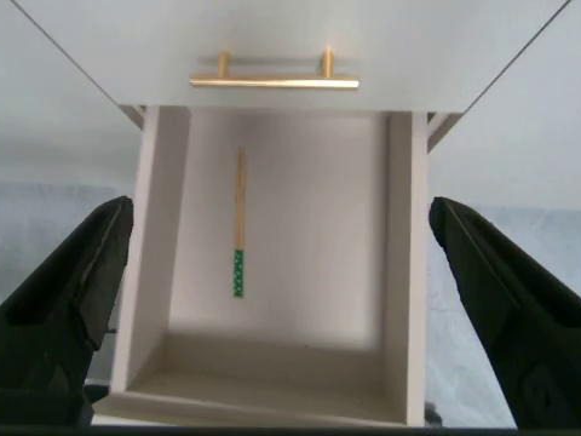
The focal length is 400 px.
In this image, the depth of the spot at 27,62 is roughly 345 millimetres.
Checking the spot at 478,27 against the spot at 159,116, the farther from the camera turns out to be the spot at 159,116.
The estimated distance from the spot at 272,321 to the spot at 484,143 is 390 millimetres.
